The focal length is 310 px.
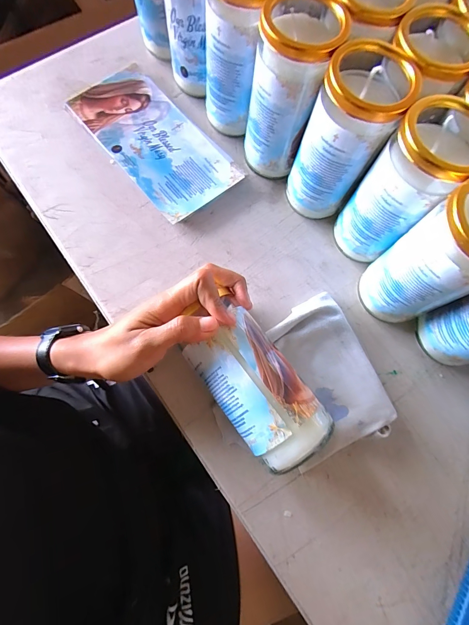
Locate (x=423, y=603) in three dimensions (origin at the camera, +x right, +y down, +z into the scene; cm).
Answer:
(15.8, 24.4, 25.7)

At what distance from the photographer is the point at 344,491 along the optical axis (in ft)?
0.907

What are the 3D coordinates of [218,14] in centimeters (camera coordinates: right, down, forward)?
(-1.3, -25.6, 26.3)

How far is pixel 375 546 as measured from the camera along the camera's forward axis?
267 mm

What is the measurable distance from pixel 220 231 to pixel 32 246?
32.61 inches

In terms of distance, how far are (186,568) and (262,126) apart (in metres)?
0.516

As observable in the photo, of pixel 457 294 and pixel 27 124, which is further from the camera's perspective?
pixel 27 124

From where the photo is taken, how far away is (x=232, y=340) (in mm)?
238

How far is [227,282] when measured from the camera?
10.33 inches

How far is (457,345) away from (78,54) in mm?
556

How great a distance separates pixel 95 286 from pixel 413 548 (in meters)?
0.384

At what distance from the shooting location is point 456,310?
265 mm

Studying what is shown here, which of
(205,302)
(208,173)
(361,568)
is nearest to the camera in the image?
(205,302)

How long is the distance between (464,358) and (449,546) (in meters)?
0.165

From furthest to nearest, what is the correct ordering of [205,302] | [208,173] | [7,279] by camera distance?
[7,279], [208,173], [205,302]

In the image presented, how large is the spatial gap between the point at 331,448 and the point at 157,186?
324mm

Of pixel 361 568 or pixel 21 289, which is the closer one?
pixel 361 568

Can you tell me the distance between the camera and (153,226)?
0.335 metres

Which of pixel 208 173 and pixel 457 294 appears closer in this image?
pixel 457 294

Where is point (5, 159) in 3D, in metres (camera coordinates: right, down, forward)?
(-0.261, -0.175, 0.351)

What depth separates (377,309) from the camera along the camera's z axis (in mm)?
304

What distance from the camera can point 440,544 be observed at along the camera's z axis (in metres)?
0.270

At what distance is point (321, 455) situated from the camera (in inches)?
10.98
